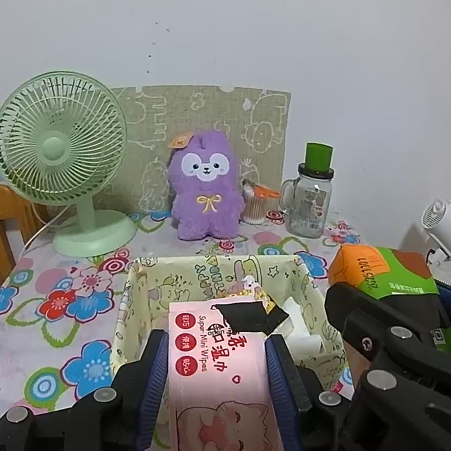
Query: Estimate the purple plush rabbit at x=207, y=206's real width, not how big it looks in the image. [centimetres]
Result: 12.5 cm
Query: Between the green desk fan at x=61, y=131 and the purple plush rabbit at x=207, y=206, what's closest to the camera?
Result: The green desk fan
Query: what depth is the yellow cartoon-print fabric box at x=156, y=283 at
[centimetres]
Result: 33.9 cm
